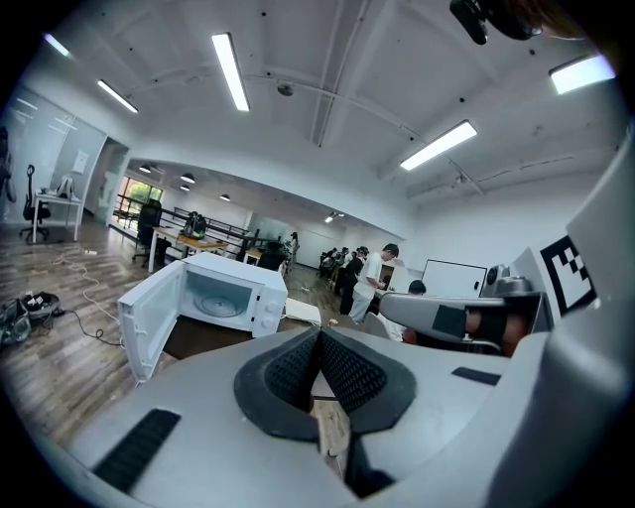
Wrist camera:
**What's the depth to pixel (372, 323)? In centimeters, please. Digits only.**
137

**For the log: distance between pixel (285, 239) and pixel (421, 328)? In centimeters, please. Digits only.**
521

**depth of pixel (404, 266) relative to pixel (435, 163), how much more
In centimeters, please. Digits only.**
121

**Given pixel (285, 239) and pixel (242, 317), return the one farther from the camera.**
pixel (285, 239)

**What distance separates pixel (421, 328) from the camera? In centimeters, please. Digits only.**
9

**How far from the camera would you say pixel (276, 223) is? In centimeters, please. Digits only.**
504

